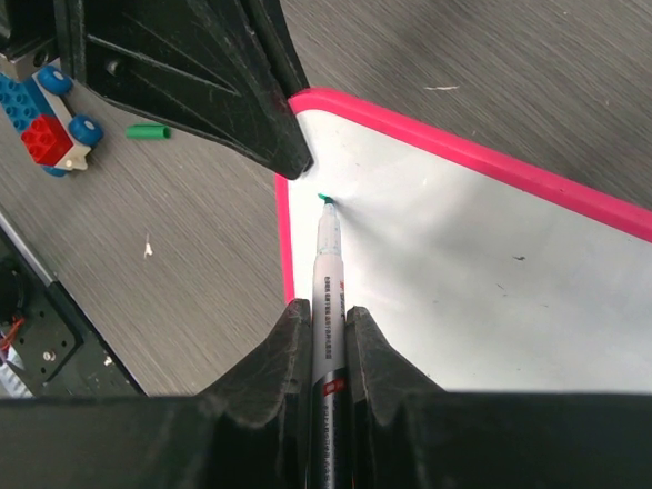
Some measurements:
Prompt: Estimate the distance from the camera to pixel (176, 311).
Response: About 439 millimetres from the camera.

Prompt: From this vantage point, how far off is pixel (214, 199)?
Response: 426 millimetres or so.

Prompt: what depth is pixel (388, 297) at
Response: It's about 202 millimetres away.

Prompt: Pixel (572, 205) vs pixel (137, 349): is the first one nearer the camera? Write 1 for yes and 0 for no.
Response: 1

Prompt: Pixel (392, 379) is it farther from camera than pixel (147, 39)? Write 1 for yes and 0 for no.
Response: 0

